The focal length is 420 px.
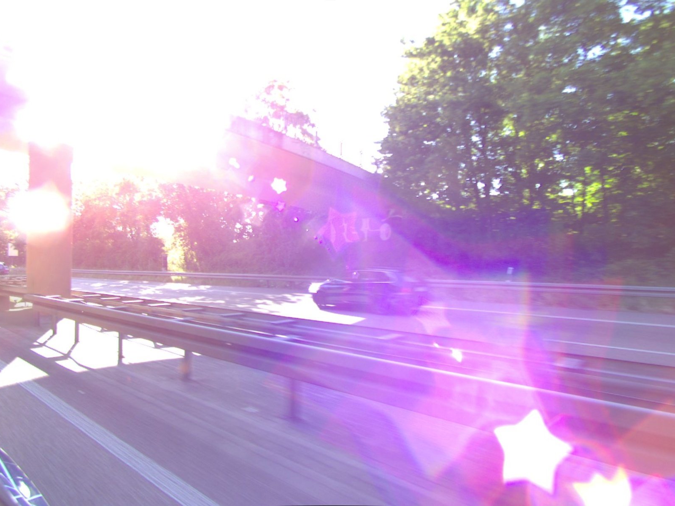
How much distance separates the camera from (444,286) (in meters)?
11.7

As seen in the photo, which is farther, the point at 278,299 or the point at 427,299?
the point at 278,299

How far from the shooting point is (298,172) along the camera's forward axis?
1883 centimetres

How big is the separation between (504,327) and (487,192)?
11.0 meters

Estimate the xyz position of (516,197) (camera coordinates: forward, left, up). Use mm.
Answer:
(18373, -7783, 2351)

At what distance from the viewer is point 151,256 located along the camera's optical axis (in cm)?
4100

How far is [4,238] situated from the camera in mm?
68635

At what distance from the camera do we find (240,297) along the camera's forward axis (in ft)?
65.3

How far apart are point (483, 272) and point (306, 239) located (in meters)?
12.3

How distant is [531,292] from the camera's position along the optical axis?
15.4m

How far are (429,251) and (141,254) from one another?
31.3 metres

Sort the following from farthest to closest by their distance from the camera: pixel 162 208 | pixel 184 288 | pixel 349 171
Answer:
pixel 162 208 > pixel 184 288 > pixel 349 171

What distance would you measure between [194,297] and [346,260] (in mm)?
11152

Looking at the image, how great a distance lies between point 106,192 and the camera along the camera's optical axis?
134 feet

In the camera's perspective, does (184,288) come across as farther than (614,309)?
Yes

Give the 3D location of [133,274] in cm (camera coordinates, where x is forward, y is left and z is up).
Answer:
(3667, 1793, -182)

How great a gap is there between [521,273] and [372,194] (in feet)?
31.7

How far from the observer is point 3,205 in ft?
220

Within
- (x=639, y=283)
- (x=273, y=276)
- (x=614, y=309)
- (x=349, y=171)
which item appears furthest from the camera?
(x=273, y=276)

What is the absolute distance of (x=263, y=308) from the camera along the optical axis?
596 inches

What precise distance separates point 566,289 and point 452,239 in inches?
272

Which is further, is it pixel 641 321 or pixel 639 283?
pixel 639 283

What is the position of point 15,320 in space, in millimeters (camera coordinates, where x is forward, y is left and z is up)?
(10830, 8359, -1694)
